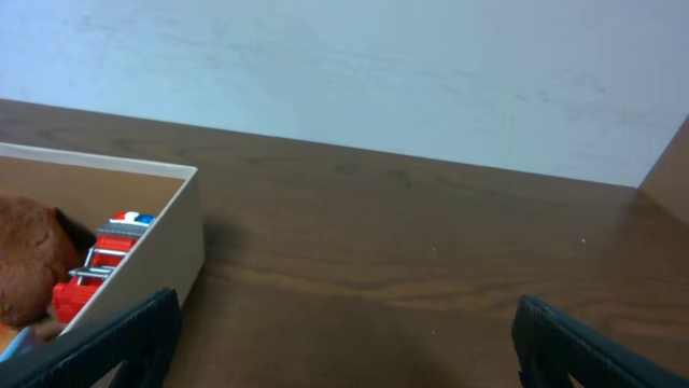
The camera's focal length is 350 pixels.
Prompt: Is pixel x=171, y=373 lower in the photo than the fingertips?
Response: Yes.

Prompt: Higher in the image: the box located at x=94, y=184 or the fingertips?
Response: The box located at x=94, y=184.

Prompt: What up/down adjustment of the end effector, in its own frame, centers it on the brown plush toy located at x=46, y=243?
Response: 59 mm down.

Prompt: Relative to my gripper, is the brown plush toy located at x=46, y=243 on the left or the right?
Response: Left.

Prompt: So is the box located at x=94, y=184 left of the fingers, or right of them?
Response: Left.

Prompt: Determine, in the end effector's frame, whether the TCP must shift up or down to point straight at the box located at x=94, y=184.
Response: Down.

